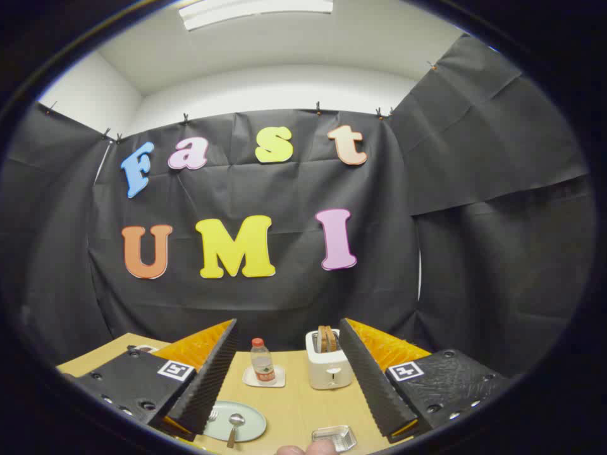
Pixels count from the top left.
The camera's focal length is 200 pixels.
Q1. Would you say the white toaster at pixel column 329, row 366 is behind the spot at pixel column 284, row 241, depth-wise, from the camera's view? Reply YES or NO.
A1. NO

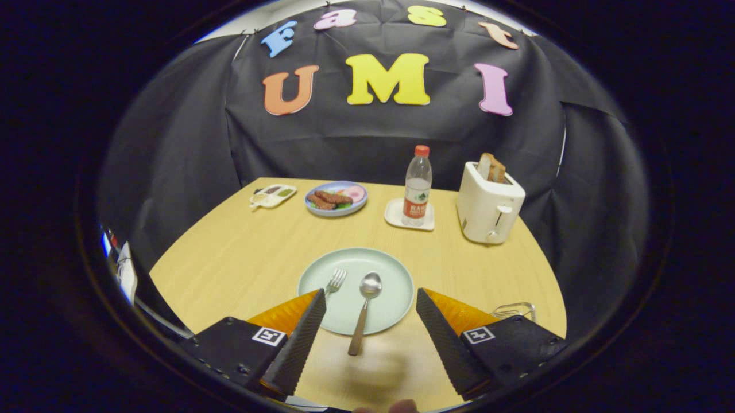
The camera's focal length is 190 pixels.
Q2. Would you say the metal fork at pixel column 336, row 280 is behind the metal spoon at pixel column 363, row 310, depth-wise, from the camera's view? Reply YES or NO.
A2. YES

